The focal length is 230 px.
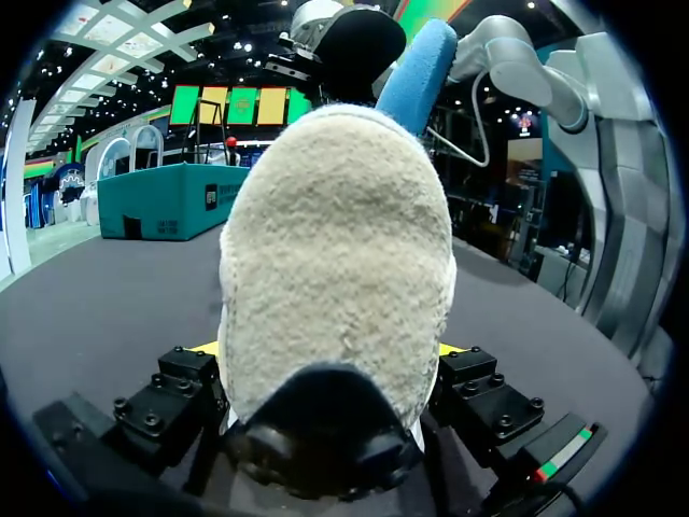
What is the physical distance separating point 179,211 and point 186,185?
0.155 feet

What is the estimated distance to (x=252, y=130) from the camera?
515.3cm

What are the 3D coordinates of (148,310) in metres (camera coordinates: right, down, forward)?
(-0.170, 0.047, 0.148)

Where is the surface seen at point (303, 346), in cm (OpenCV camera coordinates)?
(-0.8, 2.0, 4.8)

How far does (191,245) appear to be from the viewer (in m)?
0.329

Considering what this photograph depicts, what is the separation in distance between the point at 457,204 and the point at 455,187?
1.086 ft

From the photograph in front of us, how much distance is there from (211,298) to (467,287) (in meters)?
0.293

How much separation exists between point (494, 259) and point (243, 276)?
1.680ft

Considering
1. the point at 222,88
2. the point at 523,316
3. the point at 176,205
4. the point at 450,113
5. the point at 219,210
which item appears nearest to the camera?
the point at 523,316

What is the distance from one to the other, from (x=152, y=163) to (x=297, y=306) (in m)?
6.532

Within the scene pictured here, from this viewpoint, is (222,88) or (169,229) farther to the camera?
(222,88)

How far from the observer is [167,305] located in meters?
0.163

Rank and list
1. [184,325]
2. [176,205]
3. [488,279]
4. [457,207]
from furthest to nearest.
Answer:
1. [457,207]
2. [176,205]
3. [488,279]
4. [184,325]

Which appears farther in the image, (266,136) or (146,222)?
(266,136)

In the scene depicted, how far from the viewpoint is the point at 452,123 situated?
6.381ft

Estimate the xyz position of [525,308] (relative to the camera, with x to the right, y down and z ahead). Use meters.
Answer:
(0.232, 0.062, 0.204)

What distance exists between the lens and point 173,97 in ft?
12.731

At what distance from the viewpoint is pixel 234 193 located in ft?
1.783

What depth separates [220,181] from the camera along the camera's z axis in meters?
0.450

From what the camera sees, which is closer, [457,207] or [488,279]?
[488,279]

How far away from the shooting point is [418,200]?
0.170 feet

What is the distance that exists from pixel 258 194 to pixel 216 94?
7366 mm

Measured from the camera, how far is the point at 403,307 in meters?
0.050
